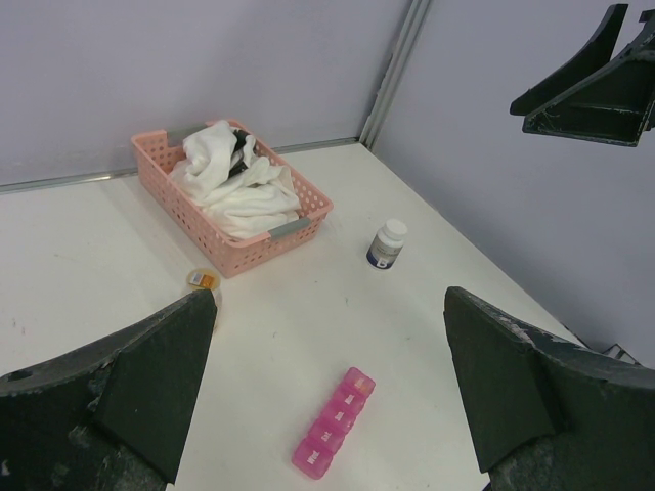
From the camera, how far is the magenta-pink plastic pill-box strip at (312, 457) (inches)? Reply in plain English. In camera coordinates, the magenta-pink plastic pill-box strip at (312, 457) has a depth of 17.0 in.
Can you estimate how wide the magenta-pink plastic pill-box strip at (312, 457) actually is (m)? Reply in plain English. Side to side, the width of the magenta-pink plastic pill-box strip at (312, 457) is about 0.037 m.
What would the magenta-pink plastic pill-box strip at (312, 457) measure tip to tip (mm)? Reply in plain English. Lengthwise, the magenta-pink plastic pill-box strip at (312, 457) comes in at around 139 mm.
